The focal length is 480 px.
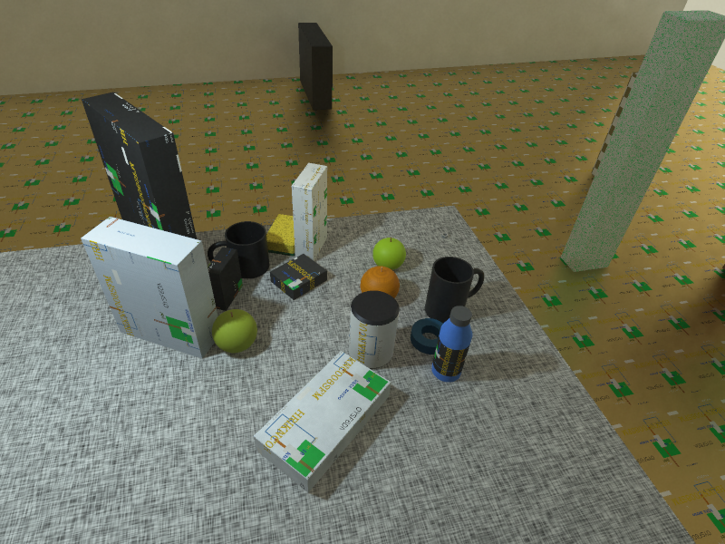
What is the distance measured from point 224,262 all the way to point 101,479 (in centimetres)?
36.1

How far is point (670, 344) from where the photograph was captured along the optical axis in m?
1.844

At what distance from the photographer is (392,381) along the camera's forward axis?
0.751 metres

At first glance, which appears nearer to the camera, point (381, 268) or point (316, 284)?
point (381, 268)

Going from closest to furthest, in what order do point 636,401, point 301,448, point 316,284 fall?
point 301,448, point 316,284, point 636,401

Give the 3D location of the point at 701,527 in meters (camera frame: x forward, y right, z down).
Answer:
(1.330, 0.950, 0.714)

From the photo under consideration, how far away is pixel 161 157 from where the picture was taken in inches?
27.64

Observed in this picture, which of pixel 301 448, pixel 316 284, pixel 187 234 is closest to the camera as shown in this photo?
pixel 301 448

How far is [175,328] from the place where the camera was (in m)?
0.734

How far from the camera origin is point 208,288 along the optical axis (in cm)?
72.9

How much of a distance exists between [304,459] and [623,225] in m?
1.893

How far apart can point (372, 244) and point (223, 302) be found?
34.0cm

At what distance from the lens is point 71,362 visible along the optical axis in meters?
0.747

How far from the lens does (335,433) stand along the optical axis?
637 millimetres

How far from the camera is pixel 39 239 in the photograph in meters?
2.131

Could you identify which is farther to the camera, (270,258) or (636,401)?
(636,401)

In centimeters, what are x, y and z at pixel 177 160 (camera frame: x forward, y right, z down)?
(72.2, -28.2, -17.0)

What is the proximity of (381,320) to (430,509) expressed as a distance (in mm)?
255

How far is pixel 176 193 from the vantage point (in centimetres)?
75.0

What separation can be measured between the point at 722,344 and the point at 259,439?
197.7cm

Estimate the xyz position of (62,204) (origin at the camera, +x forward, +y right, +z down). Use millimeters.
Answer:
(2346, -1479, -333)

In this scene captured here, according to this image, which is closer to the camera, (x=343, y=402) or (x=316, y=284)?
(x=343, y=402)

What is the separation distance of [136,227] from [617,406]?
63.06 inches
